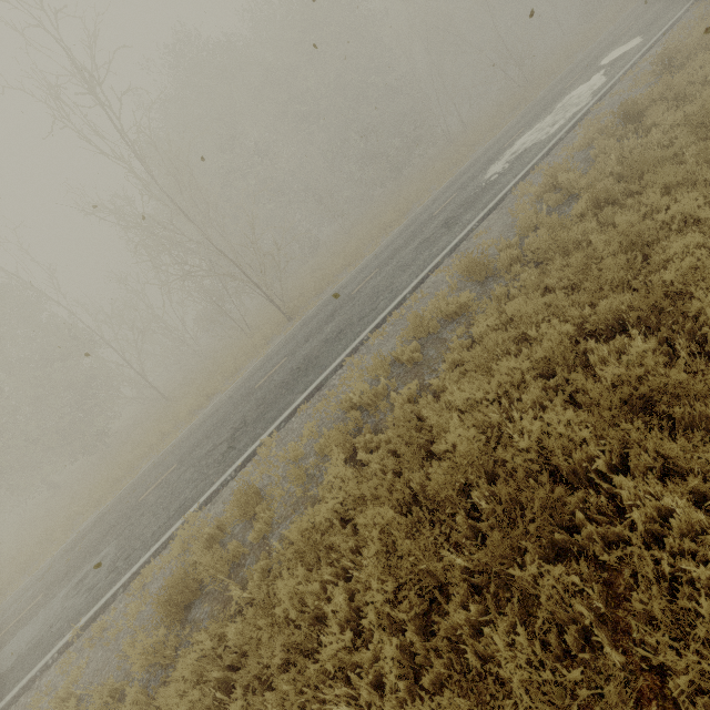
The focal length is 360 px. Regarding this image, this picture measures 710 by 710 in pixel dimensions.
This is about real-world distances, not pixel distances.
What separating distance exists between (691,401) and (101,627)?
34.6ft

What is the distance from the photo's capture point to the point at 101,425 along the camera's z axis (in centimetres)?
2295

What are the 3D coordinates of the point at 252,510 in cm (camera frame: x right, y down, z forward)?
(-194, 295, 671)

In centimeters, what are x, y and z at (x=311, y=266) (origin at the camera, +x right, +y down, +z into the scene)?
(-352, -708, 2852)

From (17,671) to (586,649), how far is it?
11731mm

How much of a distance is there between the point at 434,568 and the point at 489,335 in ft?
11.7

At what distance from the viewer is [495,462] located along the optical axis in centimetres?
442

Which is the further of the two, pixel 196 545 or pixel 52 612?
pixel 52 612

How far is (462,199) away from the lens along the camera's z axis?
13750 mm

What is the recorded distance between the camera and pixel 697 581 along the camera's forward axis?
2496 mm

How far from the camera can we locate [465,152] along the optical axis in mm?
21609

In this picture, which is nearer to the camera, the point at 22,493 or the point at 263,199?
the point at 22,493

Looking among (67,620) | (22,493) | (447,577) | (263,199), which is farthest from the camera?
(263,199)

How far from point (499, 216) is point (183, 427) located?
601 inches

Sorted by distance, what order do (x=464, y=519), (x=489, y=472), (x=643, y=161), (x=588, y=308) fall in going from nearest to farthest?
(x=464, y=519)
(x=489, y=472)
(x=588, y=308)
(x=643, y=161)

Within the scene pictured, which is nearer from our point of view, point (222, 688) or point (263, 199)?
point (222, 688)

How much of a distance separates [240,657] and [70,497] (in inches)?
785

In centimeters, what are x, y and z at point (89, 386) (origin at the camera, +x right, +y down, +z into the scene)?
(-1776, 211, 2373)

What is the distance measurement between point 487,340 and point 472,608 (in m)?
3.92

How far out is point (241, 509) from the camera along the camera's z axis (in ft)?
21.7

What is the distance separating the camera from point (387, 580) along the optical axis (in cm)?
409

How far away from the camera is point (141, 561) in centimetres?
816

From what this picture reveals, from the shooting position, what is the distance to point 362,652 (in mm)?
3480
